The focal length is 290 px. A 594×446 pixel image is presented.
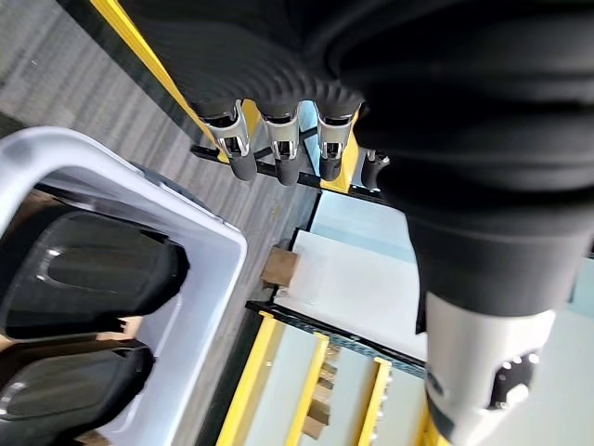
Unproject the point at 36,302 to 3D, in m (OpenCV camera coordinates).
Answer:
(-0.246, 0.057, 0.266)

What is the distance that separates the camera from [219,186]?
1.120 m

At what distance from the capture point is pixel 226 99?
0.311 ft

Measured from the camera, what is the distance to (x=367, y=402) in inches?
60.54

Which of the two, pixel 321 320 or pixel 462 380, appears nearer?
pixel 462 380

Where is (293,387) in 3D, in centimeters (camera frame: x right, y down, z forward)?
(-5.8, 82.8, 163.7)

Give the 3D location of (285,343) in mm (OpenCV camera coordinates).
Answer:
(-111, 610, 1722)

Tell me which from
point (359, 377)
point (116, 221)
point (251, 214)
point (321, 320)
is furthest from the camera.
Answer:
point (321, 320)

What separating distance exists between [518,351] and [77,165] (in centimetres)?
26.7

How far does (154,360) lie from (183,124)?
2.268 feet

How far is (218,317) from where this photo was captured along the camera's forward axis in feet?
1.704

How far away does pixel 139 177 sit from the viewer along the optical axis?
0.267 metres

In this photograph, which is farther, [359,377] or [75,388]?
[359,377]

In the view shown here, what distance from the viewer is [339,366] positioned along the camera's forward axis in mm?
1602

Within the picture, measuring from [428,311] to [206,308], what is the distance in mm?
496

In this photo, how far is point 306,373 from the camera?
5.396 ft

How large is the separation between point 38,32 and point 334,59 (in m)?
0.726

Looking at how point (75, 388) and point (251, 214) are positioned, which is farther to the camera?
point (251, 214)

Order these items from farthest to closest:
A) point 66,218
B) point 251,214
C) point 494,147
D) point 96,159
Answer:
1. point 251,214
2. point 66,218
3. point 96,159
4. point 494,147

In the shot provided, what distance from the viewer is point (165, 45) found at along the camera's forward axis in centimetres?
7.0

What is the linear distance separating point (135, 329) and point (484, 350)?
1.598 feet

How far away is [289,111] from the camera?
5.24 inches

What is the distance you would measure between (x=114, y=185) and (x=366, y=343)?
158.1cm
